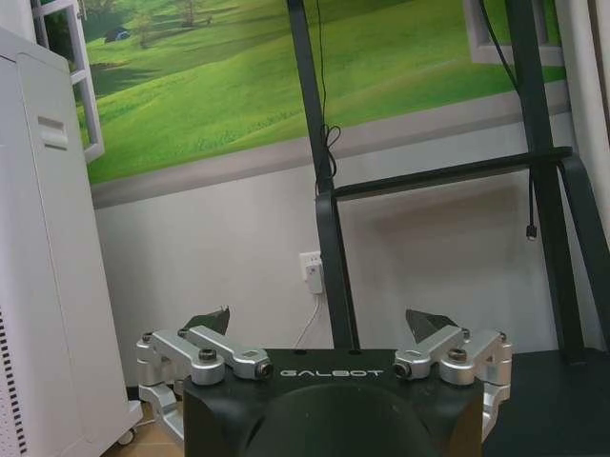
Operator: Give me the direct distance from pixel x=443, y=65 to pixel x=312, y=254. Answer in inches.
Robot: 25.1 inches.
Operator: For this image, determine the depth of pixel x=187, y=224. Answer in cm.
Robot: 119.3 centimeters.
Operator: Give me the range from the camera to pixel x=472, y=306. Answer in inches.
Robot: 40.3 inches.
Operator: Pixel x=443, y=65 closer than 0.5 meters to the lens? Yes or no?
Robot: No.
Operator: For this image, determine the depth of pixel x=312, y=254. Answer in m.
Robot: 1.106 meters.
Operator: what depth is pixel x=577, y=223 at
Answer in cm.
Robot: 73.1 centimeters.
